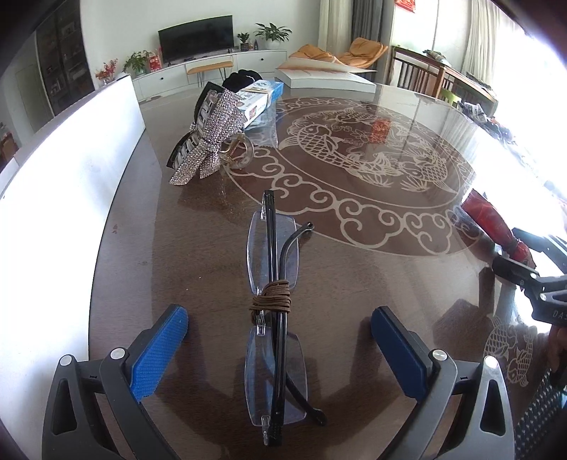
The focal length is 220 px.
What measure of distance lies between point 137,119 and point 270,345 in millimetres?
331

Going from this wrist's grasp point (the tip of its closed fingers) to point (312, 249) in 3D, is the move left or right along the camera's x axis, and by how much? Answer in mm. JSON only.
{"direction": "right", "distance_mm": 22}

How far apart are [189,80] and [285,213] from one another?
2.717 meters

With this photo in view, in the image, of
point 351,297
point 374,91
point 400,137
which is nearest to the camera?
point 351,297

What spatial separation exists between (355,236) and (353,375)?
0.090 m

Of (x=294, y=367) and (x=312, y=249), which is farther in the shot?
(x=312, y=249)

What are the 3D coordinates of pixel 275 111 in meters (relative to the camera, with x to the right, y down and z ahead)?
(-0.004, -0.174, 0.247)

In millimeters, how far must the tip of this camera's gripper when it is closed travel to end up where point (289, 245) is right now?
36

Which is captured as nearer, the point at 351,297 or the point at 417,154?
the point at 351,297

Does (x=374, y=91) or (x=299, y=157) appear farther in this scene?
(x=374, y=91)

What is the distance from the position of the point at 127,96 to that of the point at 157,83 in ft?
8.450

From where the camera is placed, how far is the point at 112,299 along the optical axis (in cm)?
11.4

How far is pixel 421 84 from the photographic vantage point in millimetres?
1383

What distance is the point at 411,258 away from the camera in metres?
0.134

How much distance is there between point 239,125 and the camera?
15.3 cm

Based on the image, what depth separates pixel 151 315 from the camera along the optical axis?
0.111 metres

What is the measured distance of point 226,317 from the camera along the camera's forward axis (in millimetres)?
113

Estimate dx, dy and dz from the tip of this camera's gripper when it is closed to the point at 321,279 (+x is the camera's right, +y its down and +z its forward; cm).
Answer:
(2.6, -1.5, -0.4)

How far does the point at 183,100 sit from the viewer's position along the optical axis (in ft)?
1.086

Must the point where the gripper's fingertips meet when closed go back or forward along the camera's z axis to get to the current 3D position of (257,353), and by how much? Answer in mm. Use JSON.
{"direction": "back", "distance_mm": 28}

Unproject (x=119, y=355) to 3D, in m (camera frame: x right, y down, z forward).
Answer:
(-0.061, 0.042, 0.059)

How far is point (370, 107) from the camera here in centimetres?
30.4

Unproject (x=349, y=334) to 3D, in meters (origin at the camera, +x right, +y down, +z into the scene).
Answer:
(0.039, 0.048, 0.107)

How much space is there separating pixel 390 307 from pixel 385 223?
0.218 feet

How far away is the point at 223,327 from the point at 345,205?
12.2cm

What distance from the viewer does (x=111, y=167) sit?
0.545 ft

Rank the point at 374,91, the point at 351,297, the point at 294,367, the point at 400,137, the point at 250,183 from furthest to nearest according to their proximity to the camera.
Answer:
1. the point at 374,91
2. the point at 400,137
3. the point at 250,183
4. the point at 351,297
5. the point at 294,367
